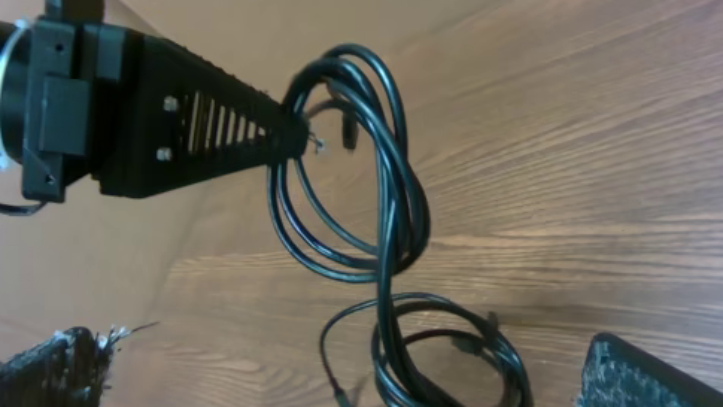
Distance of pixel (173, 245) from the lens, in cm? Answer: ~104.8cm
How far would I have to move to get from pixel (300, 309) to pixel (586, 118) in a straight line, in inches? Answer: ~15.9in
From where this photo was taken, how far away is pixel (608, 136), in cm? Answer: ~43.9cm
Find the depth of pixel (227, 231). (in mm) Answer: ~916mm
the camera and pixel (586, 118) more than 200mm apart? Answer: yes
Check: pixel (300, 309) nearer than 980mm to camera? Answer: yes
